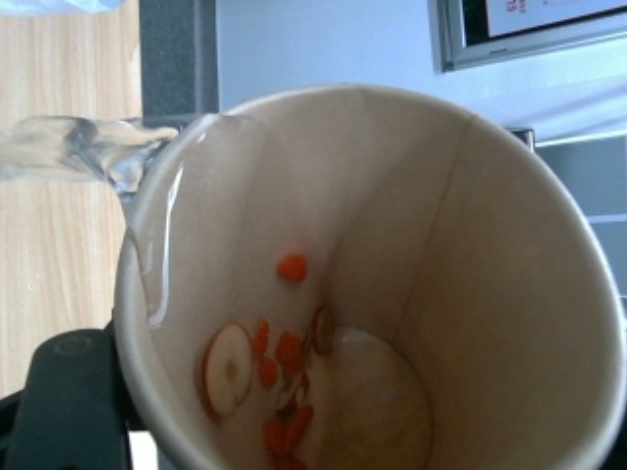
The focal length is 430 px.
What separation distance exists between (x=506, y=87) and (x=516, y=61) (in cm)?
7.4

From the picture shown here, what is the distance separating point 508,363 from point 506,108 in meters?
1.50

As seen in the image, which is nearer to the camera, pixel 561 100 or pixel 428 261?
pixel 428 261

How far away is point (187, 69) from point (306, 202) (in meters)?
1.65

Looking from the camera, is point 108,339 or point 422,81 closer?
point 108,339

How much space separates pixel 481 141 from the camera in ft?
0.29

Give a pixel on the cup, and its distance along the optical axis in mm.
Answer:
(488, 243), 91 mm

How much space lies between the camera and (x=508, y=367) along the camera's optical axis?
0.278 ft

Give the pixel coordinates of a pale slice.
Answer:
(228, 369)

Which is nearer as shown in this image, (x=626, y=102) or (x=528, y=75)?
(x=528, y=75)

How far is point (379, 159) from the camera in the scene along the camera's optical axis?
0.341 ft

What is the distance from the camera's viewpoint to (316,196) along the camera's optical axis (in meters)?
0.11

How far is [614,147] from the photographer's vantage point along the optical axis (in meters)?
1.79

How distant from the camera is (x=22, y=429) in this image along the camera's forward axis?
0.169ft

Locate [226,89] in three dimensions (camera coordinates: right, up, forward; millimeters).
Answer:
(-337, 563, 1627)

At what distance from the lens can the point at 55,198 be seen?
377mm

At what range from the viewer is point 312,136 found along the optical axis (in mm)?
96

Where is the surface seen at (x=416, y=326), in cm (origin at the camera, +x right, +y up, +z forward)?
(3.2, -2.9, 13.6)
